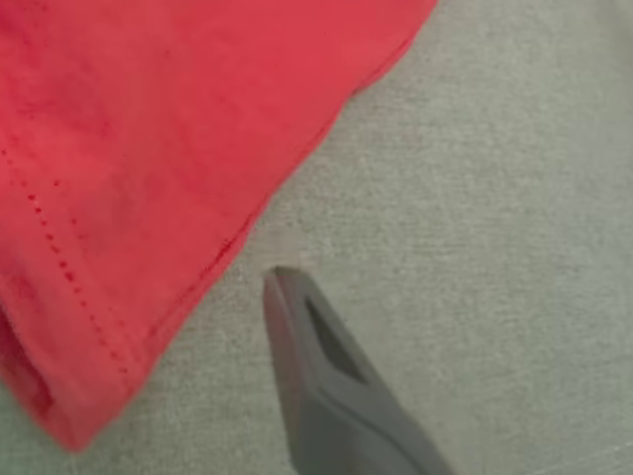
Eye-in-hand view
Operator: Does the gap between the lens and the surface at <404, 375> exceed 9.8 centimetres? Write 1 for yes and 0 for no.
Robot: 1
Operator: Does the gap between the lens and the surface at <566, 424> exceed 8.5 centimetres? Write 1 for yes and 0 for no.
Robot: 1
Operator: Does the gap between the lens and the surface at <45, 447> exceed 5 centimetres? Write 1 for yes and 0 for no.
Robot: 1
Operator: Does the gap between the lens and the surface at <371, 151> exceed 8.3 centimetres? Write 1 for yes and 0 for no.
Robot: 1
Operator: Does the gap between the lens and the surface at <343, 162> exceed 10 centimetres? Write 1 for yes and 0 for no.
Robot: 1
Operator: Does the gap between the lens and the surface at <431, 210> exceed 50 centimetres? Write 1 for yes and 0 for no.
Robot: 0
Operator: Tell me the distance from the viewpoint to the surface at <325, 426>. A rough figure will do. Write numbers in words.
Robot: Eight centimetres.
